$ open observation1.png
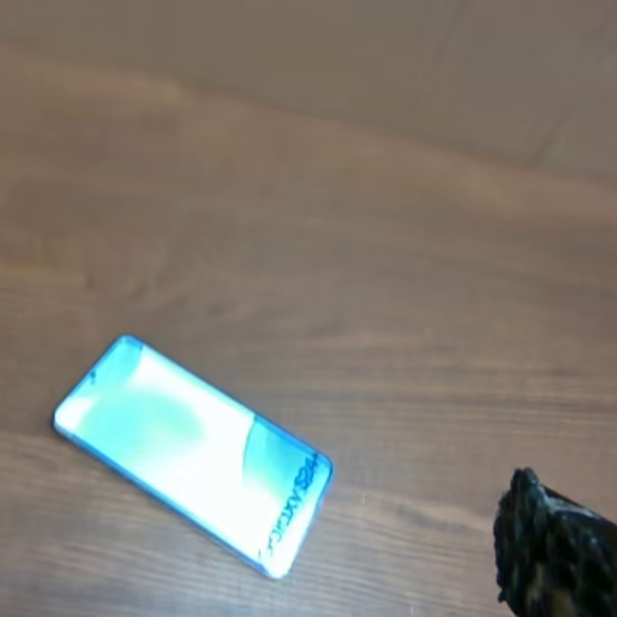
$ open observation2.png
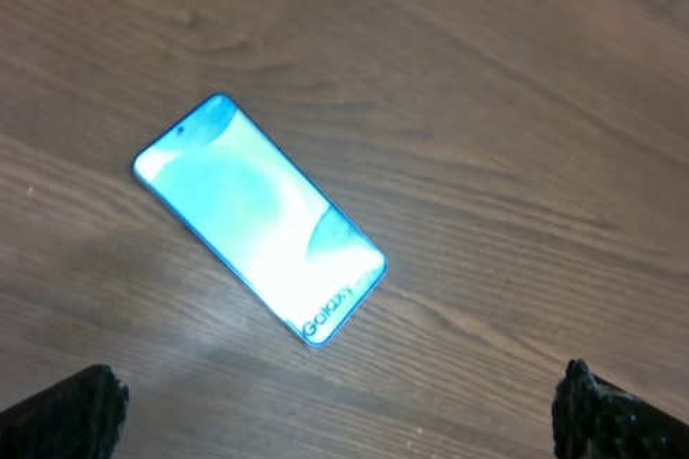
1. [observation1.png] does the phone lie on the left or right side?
left
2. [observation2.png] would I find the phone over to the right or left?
left
